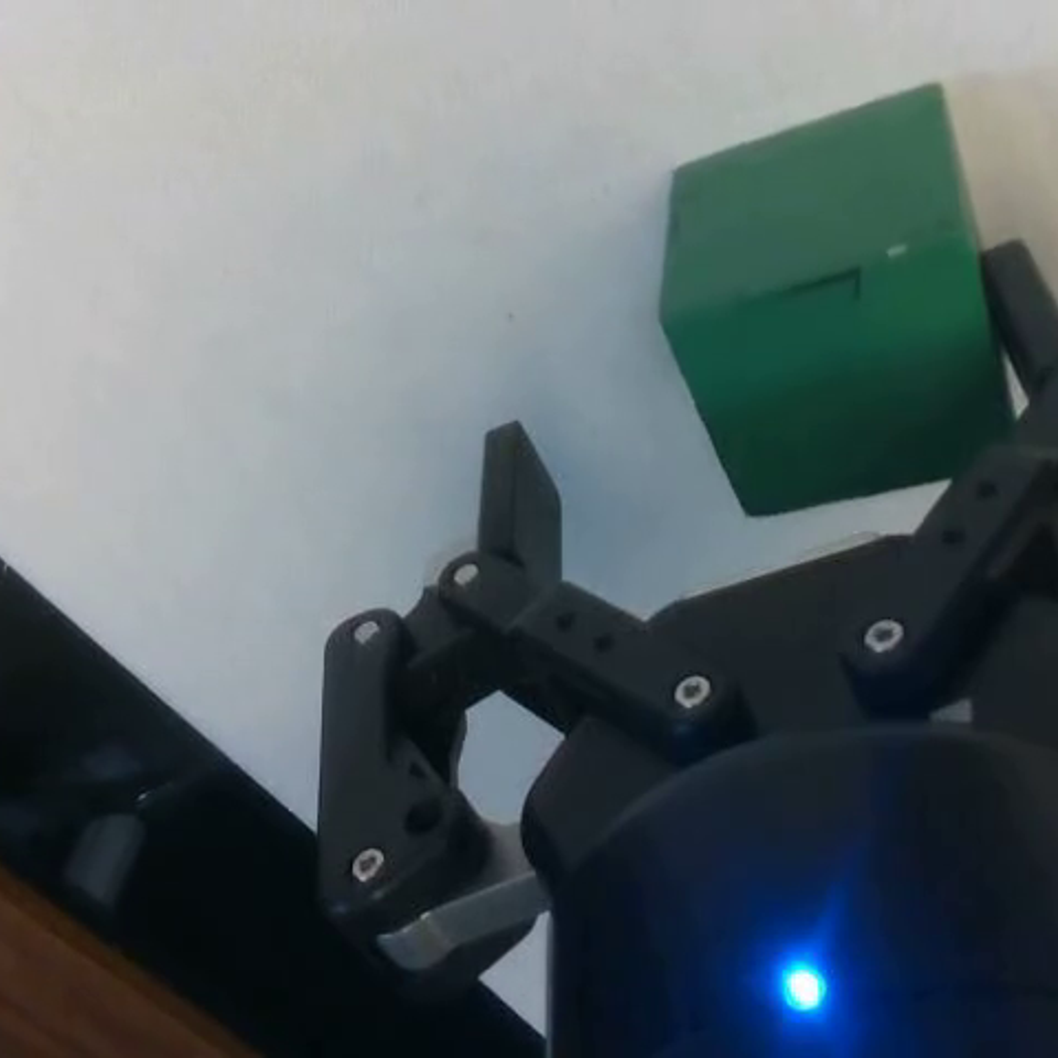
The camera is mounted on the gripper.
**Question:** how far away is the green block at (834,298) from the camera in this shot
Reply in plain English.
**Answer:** The z-distance from the camera to the green block at (834,298) is 21.5 cm.

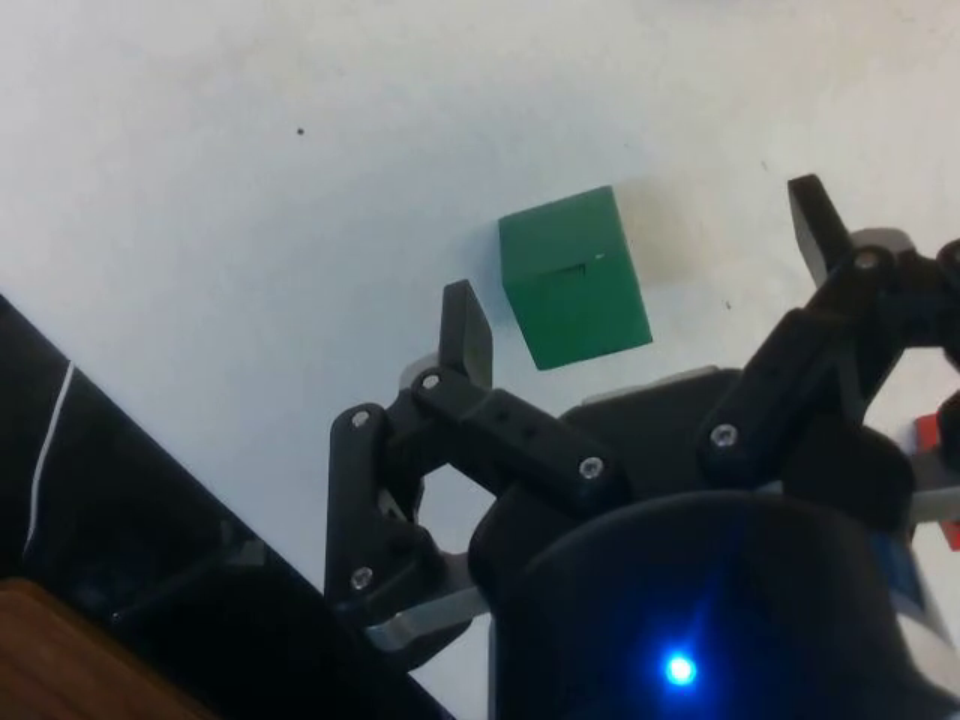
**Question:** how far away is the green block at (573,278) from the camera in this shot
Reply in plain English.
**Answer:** The z-distance from the camera to the green block at (573,278) is 35.3 cm.

